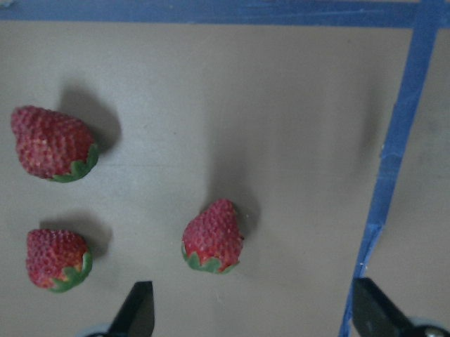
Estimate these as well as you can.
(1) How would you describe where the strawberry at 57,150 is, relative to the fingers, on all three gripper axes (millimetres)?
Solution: Left: 83 millimetres, up: 68 millimetres and back: 18 millimetres.
